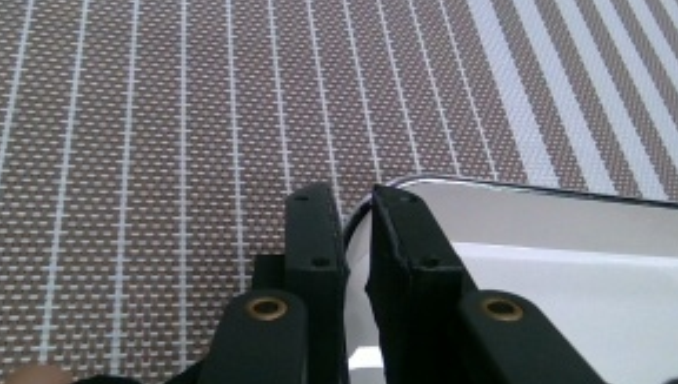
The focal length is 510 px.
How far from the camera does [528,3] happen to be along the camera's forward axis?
0.666 feet

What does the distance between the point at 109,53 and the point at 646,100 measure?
18.9cm

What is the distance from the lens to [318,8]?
0.524 ft

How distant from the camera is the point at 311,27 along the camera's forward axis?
15.5 cm

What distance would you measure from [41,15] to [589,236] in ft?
0.508

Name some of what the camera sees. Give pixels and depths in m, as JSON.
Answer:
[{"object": "striped woven placemat", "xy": [161, 95], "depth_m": 0.124}]

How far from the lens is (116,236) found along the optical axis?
104 mm

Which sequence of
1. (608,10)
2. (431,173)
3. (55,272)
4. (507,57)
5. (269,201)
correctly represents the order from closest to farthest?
(55,272)
(269,201)
(431,173)
(507,57)
(608,10)

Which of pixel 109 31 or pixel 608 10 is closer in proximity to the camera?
pixel 109 31

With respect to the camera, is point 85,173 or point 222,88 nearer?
point 85,173

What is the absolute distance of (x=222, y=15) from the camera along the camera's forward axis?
14.4 cm

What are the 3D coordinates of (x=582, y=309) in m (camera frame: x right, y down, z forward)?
(0.061, 0.030, 0.132)

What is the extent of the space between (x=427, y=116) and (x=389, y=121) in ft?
0.044

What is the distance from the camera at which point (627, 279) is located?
0.146 m

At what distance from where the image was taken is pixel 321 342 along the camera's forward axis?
0.071 meters

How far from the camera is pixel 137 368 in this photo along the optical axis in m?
0.094

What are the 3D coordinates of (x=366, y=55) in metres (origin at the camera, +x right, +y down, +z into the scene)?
(0.008, -0.042, 0.157)

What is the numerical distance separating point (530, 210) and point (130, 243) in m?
0.096
